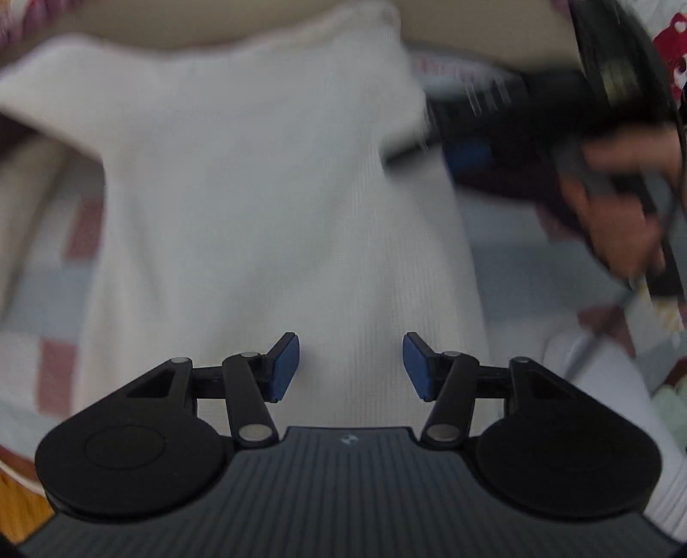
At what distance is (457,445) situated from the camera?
6.0 centimetres

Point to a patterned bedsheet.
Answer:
(56, 266)

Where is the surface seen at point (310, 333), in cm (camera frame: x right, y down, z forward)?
(-2.1, 3.1, 17.7)

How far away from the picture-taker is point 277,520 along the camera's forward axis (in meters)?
0.04

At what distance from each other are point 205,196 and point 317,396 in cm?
16.1

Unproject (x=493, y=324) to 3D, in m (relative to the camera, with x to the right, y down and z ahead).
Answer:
(0.091, 0.029, 0.186)

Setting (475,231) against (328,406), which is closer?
(328,406)

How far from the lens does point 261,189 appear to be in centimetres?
22.1

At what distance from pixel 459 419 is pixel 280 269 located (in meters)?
0.15

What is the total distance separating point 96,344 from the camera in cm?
17.0

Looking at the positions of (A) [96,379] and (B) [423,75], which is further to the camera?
(B) [423,75]

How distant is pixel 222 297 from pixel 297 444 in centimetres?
14.2

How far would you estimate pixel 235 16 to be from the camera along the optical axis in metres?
0.31

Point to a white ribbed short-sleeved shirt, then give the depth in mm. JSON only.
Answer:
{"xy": [266, 206], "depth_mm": 215}

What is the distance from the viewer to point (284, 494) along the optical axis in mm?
47

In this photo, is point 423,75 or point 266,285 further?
point 423,75

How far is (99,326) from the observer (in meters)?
0.18

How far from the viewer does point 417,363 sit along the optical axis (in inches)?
4.92

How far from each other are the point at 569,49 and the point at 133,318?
2.239ft
